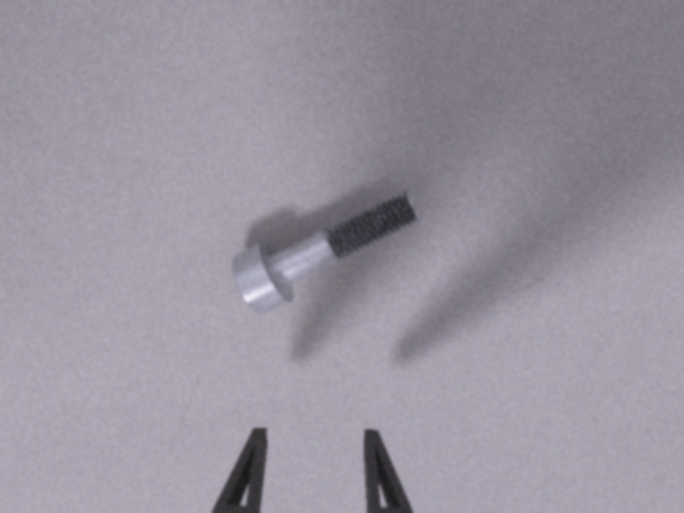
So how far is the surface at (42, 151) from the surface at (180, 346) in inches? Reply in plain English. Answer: Looks like 2.2in.
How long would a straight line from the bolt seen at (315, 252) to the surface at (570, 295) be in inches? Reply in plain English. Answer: I'd say 2.6in.
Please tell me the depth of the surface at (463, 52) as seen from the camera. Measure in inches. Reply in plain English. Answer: I'd say 5.4in.
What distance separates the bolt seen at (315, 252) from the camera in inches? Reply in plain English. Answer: Somewhere near 5.7in.
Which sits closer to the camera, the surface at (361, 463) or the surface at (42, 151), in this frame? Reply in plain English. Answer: Should be the surface at (42, 151).
